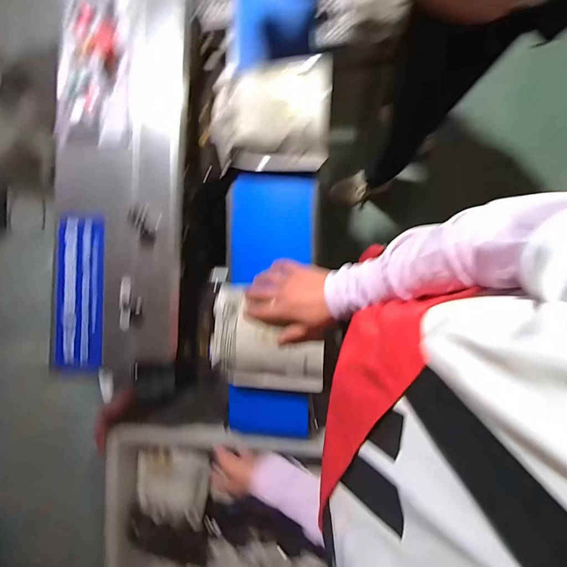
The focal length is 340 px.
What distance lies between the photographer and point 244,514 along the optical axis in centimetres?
66.4

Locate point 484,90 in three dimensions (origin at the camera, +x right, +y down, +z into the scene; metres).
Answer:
(0.859, -0.824, 1.469)

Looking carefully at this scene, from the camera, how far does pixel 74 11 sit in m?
0.51

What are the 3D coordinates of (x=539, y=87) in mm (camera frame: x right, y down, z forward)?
(973, -744, 1308)

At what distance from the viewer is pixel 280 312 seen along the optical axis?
0.50m

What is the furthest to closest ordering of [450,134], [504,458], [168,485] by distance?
[450,134] > [168,485] > [504,458]

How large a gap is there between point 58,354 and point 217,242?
0.999 feet

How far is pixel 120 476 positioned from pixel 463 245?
70.4 cm

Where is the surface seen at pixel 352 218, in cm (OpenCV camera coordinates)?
(28.1, -26.1, 139.2)

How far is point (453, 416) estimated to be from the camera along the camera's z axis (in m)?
0.20

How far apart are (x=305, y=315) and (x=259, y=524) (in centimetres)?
45.8

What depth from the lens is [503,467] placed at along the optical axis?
0.535 ft

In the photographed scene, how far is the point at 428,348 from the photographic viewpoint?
0.757 ft

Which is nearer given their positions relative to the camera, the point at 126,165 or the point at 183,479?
the point at 126,165

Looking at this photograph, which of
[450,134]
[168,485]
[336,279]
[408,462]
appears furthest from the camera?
[450,134]

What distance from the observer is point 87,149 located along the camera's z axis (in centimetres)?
50.4

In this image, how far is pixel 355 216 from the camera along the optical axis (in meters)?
1.39

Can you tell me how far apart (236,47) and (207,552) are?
94.5 cm

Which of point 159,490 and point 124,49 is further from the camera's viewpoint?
point 159,490

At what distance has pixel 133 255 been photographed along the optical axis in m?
0.50

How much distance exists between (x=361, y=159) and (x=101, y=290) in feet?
4.44

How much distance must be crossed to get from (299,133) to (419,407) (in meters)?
0.43

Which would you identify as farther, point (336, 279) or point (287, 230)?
point (287, 230)
